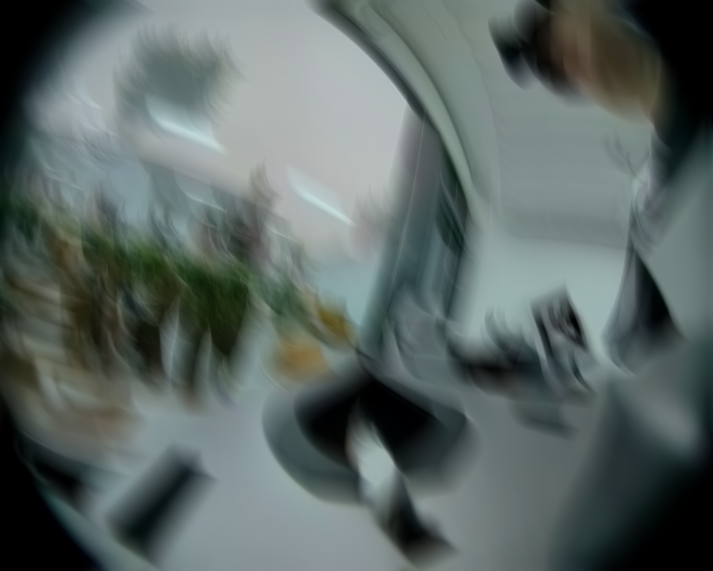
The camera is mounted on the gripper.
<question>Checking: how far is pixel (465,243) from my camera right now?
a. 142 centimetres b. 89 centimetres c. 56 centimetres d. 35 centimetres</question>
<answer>a. 142 centimetres</answer>
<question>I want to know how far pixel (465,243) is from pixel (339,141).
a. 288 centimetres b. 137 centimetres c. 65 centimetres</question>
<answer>b. 137 centimetres</answer>
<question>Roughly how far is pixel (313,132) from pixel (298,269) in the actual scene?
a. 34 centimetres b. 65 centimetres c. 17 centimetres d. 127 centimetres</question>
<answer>b. 65 centimetres</answer>
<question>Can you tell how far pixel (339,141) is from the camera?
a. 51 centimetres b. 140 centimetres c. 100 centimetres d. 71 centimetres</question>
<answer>d. 71 centimetres</answer>
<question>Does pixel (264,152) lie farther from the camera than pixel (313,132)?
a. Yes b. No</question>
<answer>b. No</answer>
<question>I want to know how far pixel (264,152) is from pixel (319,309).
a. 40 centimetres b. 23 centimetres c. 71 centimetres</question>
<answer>c. 71 centimetres</answer>
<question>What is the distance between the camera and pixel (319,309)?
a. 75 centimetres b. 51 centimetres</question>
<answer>a. 75 centimetres</answer>
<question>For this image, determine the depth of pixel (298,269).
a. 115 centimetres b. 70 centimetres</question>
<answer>b. 70 centimetres</answer>
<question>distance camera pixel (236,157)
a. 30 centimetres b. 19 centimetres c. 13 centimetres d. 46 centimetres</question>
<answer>d. 46 centimetres</answer>
